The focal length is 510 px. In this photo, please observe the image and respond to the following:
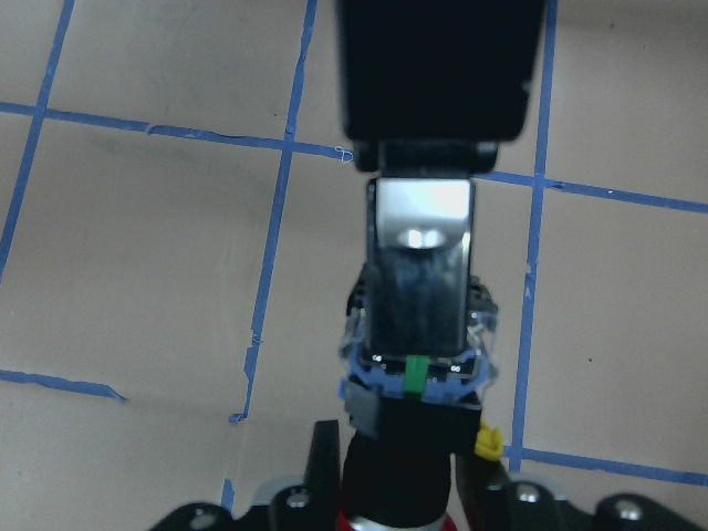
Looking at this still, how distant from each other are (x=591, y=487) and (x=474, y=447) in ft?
1.22

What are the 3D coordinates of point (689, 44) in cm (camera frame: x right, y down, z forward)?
(33.3, -22.3, 51.0)

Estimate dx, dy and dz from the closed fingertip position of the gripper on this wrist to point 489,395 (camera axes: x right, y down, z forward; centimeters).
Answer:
(10.3, 5.5, 28.9)

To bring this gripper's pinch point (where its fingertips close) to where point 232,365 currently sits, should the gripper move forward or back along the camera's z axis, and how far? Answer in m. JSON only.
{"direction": "forward", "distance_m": 0.290}

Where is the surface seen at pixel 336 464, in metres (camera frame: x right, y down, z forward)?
(-0.005, 0.050, 0.132)

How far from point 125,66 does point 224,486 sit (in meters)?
0.40

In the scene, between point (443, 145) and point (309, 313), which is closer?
point (443, 145)

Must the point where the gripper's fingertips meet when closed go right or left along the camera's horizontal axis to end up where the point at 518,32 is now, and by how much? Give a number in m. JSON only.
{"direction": "right", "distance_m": 0.018}

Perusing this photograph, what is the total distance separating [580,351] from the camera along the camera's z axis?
1.501ft

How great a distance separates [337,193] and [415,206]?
1.234 ft

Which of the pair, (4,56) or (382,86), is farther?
(4,56)

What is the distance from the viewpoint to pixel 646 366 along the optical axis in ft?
1.50

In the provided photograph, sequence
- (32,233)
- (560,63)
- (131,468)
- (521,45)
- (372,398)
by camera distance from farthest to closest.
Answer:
1. (560,63)
2. (32,233)
3. (131,468)
4. (372,398)
5. (521,45)

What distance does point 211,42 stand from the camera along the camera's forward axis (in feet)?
1.65

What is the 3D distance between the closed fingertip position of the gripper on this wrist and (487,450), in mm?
34

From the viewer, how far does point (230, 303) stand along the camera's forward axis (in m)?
0.46

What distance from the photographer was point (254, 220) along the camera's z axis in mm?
473

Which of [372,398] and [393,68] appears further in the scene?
[372,398]

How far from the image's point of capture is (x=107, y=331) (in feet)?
1.49

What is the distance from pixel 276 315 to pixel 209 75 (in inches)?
9.53

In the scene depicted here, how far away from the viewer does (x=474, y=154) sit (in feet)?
0.35

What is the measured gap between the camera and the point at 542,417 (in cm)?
44.7

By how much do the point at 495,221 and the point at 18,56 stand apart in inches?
19.13

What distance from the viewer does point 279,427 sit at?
0.44 m

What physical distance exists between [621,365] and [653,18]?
34.9 centimetres

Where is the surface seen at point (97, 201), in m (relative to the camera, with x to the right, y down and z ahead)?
(-0.239, -0.061, 0.473)

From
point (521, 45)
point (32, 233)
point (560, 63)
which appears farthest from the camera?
point (560, 63)
